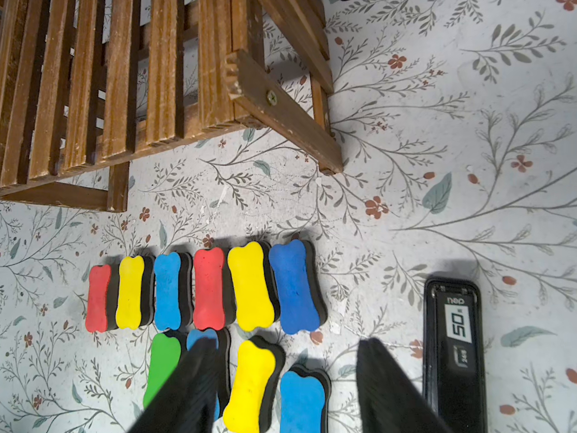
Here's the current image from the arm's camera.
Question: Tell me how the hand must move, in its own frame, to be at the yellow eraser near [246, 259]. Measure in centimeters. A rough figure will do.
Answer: 4 centimeters to the left, 11 centimeters down, 17 centimeters forward

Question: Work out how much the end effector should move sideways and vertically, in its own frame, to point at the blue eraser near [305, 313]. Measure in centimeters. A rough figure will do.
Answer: 1 centimeter to the right, 13 centimeters down

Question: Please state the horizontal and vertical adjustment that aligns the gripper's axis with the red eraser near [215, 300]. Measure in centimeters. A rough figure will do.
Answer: 7 centimeters to the left, 15 centimeters down

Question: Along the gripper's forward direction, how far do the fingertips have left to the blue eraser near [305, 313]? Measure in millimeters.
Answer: 124 millimeters

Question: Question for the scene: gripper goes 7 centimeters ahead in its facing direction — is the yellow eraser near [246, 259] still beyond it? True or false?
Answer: true

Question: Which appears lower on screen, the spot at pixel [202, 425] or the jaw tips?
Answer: the spot at pixel [202, 425]

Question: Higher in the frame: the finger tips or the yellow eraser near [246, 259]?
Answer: the yellow eraser near [246, 259]

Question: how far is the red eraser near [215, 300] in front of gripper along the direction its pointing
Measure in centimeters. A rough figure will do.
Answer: 16 centimeters

